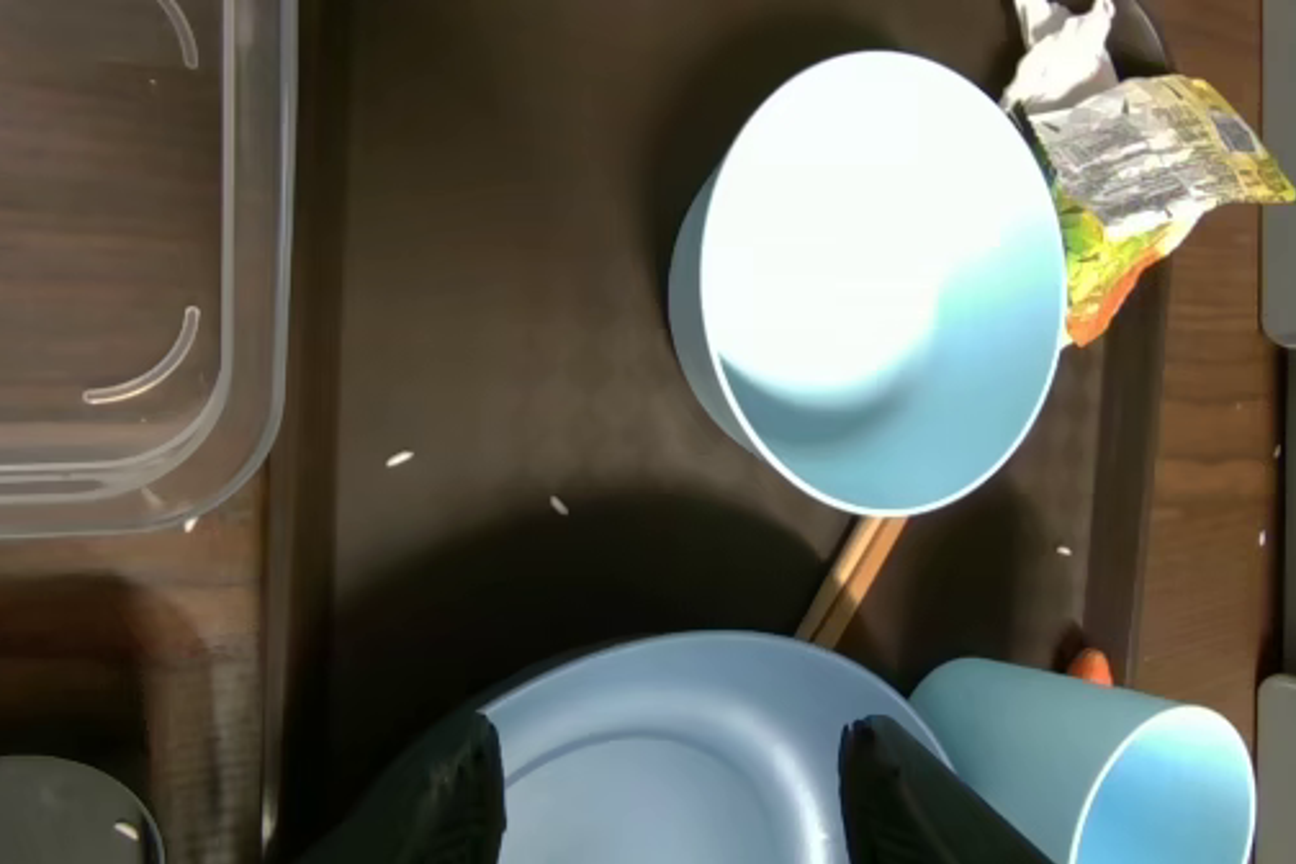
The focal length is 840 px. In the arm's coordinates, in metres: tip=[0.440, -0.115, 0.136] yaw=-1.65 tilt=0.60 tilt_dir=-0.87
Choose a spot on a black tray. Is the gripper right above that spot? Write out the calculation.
Black tray: at (520, 127)
Going straight down, the gripper lands at: (440, 568)
Offset right in the image ≈ 0.021 m
Offset up in the image ≈ 0.117 m
Image right, in the arm's axes = (cos(yaw), sin(yaw)) = (cos(-1.65), sin(-1.65)) = (-0.079, -0.997)
Image up, in the arm's axes = (-sin(yaw), cos(yaw)) = (0.997, -0.079)
Move = offset right × image right + offset up × image up = 0.021 × (-0.079, -0.997) + 0.117 × (0.997, -0.079) = (0.115, -0.030) m
New position = tip + move = (0.440, -0.115) + (0.115, -0.030) = (0.555, -0.145) m
Distance to move = √(0.115² + (-0.030)²) = 0.119 m
Lined up (within 0.02 m)? 0.119 ≥ 0.02, so no
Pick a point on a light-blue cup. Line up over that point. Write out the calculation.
Light-blue cup: at (1045, 731)
Going straight down, the gripper lands at: (440, 568)
Offset right in the image ≈ 0.159 m
Offset up in the image ≈ -0.049 m
Image right, in the arm's axes = (cos(yaw), sin(yaw)) = (cos(-1.65), sin(-1.65)) = (-0.079, -0.997)
Image up, in the arm's axes = (-sin(yaw), cos(yaw)) = (0.997, -0.079)
Move = offset right × image right + offset up × image up = 0.159 × (-0.079, -0.997) + (-0.049) × (0.997, -0.079) = (-0.061, -0.155) m
New position = tip + move = (0.440, -0.115) + (-0.061, -0.155) = (0.379, -0.270) m
Distance to move = √((-0.061)² + (-0.155)²) = 0.167 m
Lined up before moving (within 0.02 m)? 0.167 ≥ 0.02, so no
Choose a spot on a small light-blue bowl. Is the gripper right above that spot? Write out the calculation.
Small light-blue bowl: at (867, 258)
Going straight down, the gripper lands at: (440, 568)
Offset right in the image ≈ 0.128 m
Offset up in the image ≈ 0.090 m
Image right, in the arm's axes = (cos(yaw), sin(yaw)) = (cos(-1.65), sin(-1.65)) = (-0.079, -0.997)
Image up, in the arm's axes = (-sin(yaw), cos(yaw)) = (0.997, -0.079)
Move = offset right × image right + offset up × image up = 0.128 × (-0.079, -0.997) + 0.090 × (0.997, -0.079) = (0.080, -0.135) m
New position = tip + move = (0.440, -0.115) + (0.080, -0.135) = (0.520, -0.250) m
Distance to move = √(0.080² + (-0.135)²) = 0.157 m
Lined up (within 0.02 m)? 0.157 ≥ 0.02, so no
